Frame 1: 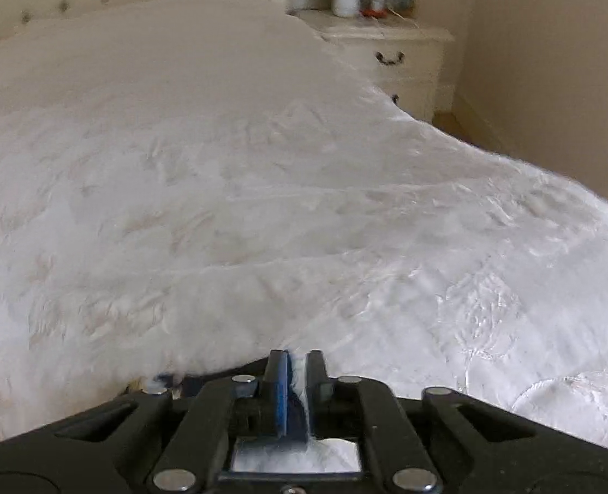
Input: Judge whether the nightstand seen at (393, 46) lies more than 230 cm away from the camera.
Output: Nope
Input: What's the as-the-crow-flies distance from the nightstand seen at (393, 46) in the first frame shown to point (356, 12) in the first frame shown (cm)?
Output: 19.3 cm
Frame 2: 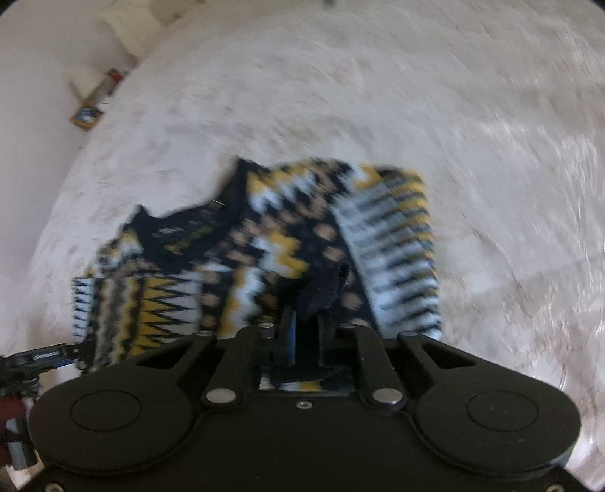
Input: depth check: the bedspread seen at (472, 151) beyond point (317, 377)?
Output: Yep
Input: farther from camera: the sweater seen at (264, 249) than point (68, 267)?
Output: Nope
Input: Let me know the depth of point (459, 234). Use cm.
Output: 16.2 cm
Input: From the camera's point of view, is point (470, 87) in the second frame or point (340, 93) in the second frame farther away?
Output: Point (340, 93) in the second frame
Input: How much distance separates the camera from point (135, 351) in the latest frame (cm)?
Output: 22.2 cm
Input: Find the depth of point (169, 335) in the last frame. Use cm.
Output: 21.2 cm
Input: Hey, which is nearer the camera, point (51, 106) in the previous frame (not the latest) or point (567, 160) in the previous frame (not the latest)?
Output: Point (51, 106) in the previous frame (not the latest)
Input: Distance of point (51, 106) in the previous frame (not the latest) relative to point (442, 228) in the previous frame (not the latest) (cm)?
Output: 75.1 cm
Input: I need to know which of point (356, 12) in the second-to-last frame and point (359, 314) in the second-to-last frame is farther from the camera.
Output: Point (356, 12) in the second-to-last frame
